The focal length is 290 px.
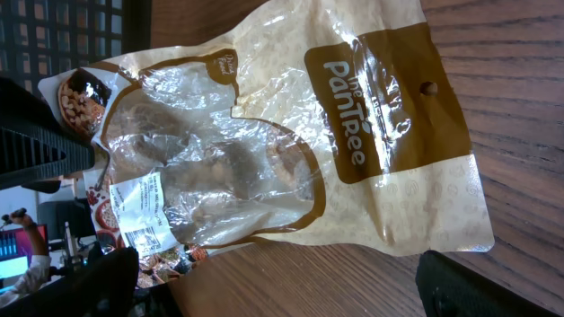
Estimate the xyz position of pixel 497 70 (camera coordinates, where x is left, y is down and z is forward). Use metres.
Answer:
(-0.093, -0.038, 0.124)

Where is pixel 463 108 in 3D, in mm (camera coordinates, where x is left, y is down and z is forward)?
(-84, -23, 135)

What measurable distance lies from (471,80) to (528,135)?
0.033m

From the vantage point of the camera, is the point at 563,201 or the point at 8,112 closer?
the point at 563,201

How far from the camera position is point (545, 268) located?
11.6 centimetres

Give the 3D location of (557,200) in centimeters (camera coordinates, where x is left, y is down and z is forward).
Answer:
(-10.6, 1.6, 11.3)

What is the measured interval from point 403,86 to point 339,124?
38 millimetres

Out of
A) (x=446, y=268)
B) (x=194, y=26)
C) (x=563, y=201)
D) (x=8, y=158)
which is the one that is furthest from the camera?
(x=194, y=26)

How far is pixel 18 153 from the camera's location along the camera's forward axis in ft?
0.585

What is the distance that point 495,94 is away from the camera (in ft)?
0.411

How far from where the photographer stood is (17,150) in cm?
17.8

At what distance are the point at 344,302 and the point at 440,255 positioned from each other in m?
0.131

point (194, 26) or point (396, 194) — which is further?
point (194, 26)

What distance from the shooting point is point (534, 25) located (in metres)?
0.115

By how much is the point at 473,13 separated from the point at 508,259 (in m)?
0.109

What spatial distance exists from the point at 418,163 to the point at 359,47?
0.069 meters

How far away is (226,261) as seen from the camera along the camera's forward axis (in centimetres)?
32.2

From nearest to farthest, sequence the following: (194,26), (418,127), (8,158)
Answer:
(418,127), (8,158), (194,26)

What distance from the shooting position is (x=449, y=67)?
0.455 ft

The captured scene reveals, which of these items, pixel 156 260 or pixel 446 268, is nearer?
pixel 446 268

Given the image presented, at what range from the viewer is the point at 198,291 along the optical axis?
0.390 m

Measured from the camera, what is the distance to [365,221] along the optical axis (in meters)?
0.167

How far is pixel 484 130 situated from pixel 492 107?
0.034 ft
